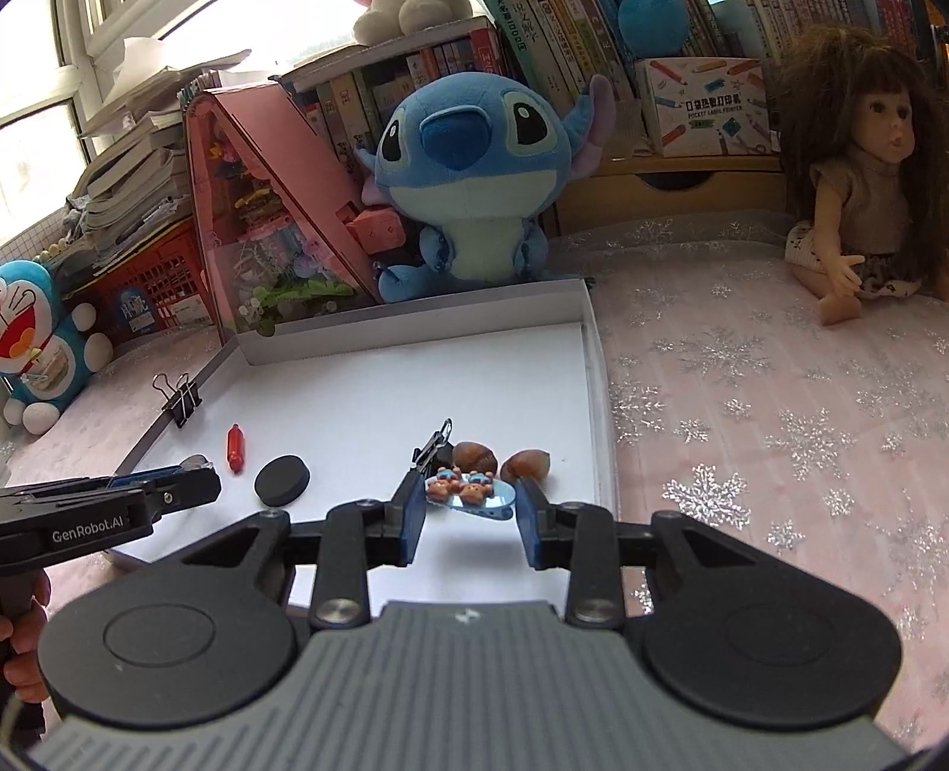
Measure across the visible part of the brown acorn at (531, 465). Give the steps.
True size ≈ 2.2 cm
Endpoints: (500, 469), (550, 463)
Size in the image = √((550 - 500)² + (469 - 463)²) = 50 px
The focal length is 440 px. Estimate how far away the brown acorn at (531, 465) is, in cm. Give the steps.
Distance = focal length × true size / size in the image = 440 × 2.2 / 50 = 19.4 cm
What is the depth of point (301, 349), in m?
0.344
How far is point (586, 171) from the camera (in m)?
0.313
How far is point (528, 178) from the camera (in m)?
0.273
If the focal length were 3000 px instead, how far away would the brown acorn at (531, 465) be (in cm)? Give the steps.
Distance = focal length × true size / size in the image = 3000 × 2.2 / 50 = 132.0 cm
